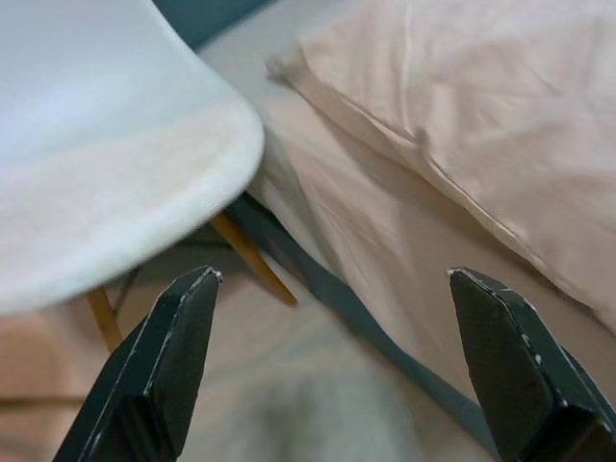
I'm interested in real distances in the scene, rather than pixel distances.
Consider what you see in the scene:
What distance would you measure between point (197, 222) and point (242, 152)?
0.351ft

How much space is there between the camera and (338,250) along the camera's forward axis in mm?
503

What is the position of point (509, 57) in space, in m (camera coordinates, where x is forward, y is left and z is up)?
(0.250, -0.128, 0.111)

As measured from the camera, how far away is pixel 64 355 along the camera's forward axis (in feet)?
2.618

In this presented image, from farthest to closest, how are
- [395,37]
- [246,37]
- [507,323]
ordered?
[246,37] > [395,37] > [507,323]

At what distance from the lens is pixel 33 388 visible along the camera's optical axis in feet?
2.525

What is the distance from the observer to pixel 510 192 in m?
0.229

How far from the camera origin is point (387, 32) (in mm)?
372

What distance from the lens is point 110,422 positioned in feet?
0.205

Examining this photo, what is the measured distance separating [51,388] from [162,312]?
0.887m

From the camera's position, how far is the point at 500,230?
23.8 centimetres

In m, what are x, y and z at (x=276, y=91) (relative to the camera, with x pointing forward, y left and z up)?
(0.588, 0.051, 0.208)

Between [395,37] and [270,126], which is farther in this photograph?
[270,126]

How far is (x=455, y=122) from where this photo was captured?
276 millimetres

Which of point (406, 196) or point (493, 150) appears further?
point (406, 196)

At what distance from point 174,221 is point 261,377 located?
428 millimetres
